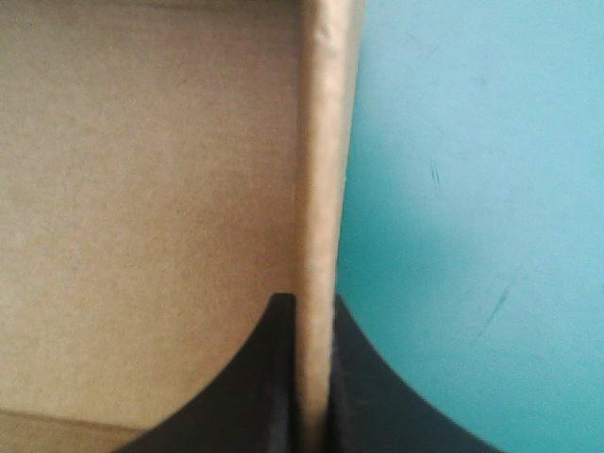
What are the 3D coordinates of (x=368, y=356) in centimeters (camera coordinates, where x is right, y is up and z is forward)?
(1.3, -2.9, 8.8)

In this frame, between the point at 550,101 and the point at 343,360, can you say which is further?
the point at 550,101

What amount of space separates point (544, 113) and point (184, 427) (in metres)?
0.166

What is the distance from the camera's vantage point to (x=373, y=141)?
7.20 inches

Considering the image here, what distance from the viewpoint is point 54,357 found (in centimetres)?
19.3

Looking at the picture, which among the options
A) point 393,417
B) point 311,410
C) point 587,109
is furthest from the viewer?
point 587,109

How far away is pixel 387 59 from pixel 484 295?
99 millimetres

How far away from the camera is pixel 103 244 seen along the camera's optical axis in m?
0.185

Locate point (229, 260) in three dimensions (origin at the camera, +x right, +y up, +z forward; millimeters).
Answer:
(-27, -22, 178)

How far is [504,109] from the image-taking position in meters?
0.176

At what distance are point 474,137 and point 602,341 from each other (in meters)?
0.091

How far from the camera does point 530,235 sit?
7.01 inches

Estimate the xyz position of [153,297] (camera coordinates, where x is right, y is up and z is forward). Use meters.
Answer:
(-0.058, -0.037, 0.184)

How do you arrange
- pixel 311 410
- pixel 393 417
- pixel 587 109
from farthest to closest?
pixel 587 109, pixel 311 410, pixel 393 417

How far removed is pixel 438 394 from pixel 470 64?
129mm

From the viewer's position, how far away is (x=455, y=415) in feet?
0.611

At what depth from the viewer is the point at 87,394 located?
0.192m

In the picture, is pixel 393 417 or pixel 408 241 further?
pixel 408 241

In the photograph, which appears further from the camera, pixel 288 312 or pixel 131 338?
pixel 131 338

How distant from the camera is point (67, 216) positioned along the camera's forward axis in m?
0.187

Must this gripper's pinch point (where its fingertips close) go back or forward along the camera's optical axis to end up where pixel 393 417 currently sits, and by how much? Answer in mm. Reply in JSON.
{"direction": "back", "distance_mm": 54}

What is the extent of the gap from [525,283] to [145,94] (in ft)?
0.529

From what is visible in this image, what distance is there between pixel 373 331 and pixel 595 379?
85 mm

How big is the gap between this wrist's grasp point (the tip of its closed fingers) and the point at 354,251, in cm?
6.9

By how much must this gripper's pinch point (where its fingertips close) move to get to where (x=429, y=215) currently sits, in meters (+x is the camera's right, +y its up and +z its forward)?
(0.049, 0.028, 0.060)

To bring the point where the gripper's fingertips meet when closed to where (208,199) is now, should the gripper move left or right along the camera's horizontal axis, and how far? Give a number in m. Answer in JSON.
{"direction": "left", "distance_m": 0.037}

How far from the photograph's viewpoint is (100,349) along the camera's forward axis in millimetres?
190
